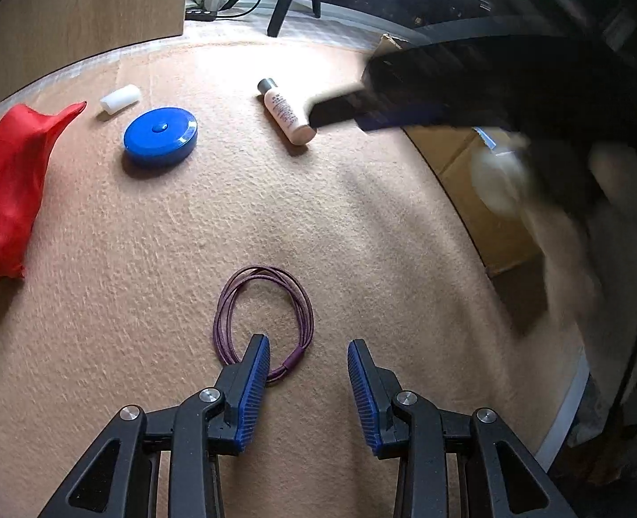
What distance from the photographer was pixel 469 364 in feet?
0.707

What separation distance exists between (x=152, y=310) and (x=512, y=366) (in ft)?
1.141

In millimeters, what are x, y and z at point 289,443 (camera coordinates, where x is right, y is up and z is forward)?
(-18, -118, 146)

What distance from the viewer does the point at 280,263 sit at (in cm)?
19.4

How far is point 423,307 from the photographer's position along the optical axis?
0.725 ft

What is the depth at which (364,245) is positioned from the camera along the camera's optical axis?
8.85 inches

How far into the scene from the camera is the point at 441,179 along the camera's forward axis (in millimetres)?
281

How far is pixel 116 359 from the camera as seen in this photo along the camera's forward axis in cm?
13.0

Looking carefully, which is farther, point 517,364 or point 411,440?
point 517,364

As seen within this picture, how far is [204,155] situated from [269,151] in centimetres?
5.9

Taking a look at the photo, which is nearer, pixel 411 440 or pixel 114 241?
pixel 411 440

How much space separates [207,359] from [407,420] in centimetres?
12.7

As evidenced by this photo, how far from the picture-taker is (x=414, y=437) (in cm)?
6.0

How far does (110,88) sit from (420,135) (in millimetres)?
378

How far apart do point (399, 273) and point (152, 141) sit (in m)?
0.234

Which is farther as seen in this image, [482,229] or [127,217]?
[482,229]

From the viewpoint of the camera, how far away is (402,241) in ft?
0.790

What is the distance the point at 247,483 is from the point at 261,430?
0.040 metres

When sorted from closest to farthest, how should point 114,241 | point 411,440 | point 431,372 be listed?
point 411,440
point 114,241
point 431,372

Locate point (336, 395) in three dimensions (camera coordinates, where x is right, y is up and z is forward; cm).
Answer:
(1.3, -9.2, 16.8)

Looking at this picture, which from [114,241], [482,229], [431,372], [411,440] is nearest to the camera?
[411,440]

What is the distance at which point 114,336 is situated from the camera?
0.445 feet

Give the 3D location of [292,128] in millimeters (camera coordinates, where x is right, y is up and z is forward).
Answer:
(-22, 117, 225)
